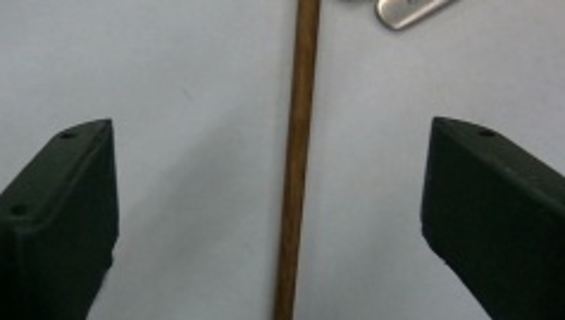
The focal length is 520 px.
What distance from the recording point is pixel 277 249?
149 millimetres

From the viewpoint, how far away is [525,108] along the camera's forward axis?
16.1 centimetres

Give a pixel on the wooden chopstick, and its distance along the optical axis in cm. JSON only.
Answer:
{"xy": [299, 118], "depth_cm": 14.9}

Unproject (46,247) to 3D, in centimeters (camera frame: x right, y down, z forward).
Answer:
(-3.0, 1.1, 6.4)

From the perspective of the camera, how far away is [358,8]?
0.502 ft

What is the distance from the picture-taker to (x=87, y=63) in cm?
14.1

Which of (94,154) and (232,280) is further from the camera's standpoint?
(232,280)

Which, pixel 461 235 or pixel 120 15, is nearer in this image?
pixel 461 235

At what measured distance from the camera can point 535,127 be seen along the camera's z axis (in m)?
0.161

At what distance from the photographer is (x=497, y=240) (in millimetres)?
83

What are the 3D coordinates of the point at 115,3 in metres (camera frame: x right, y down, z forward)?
(-0.048, -0.045, 0.142)

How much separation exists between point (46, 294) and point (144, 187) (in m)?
0.079

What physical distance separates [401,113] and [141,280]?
0.088 metres

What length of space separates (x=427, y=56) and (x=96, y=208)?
0.110m

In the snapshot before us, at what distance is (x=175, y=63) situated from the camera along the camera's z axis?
145 mm

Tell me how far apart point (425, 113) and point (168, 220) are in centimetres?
8.1

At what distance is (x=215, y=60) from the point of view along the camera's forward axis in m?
0.146

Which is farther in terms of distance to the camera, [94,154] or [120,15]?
[120,15]
